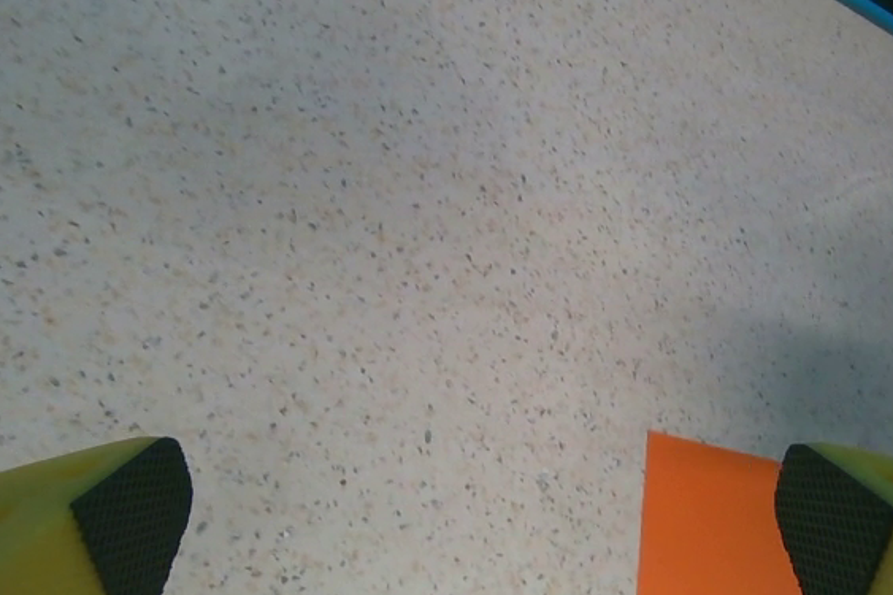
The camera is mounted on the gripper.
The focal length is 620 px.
wrist cam says up or down from the gripper's centerline for the orange sheet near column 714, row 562?
Answer: The answer is down.
If the gripper were to line up with the orange sheet, would it shift left or right?
Answer: I'm going with right.
How far should the end effector advance along its axis to be level with the orange sheet?
Answer: 5.9 inches.
